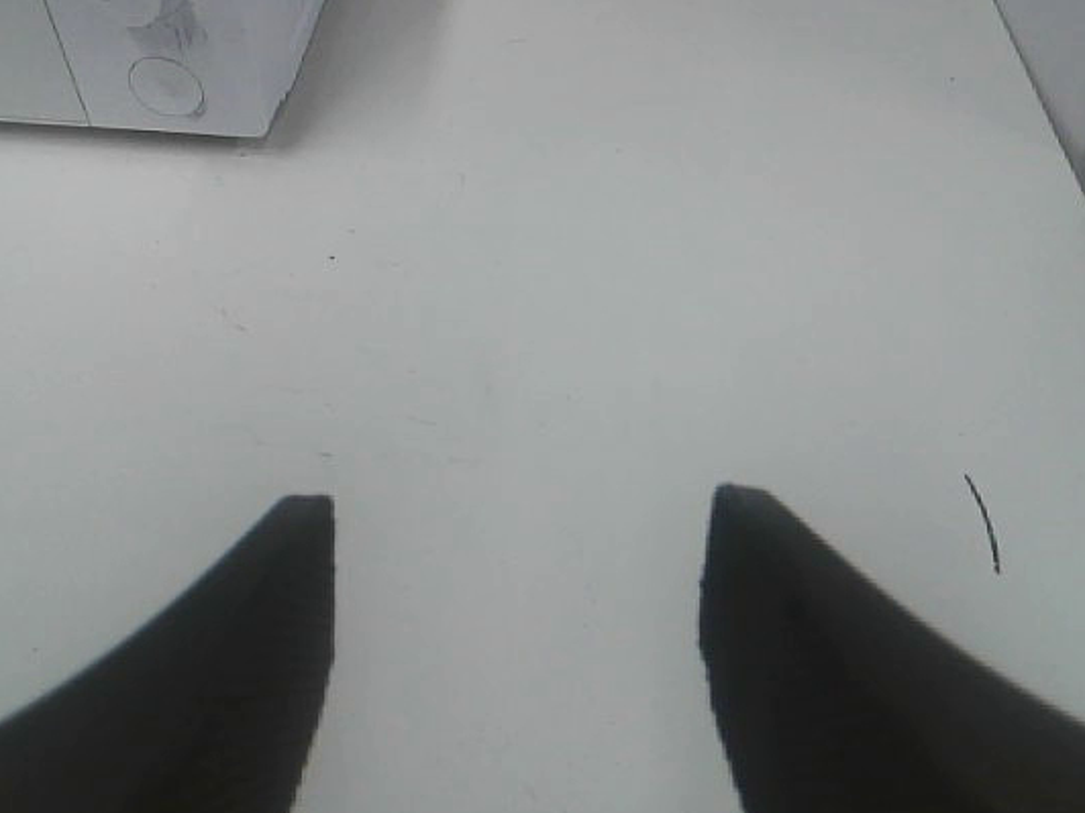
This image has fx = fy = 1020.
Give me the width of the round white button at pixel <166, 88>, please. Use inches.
1.4 inches
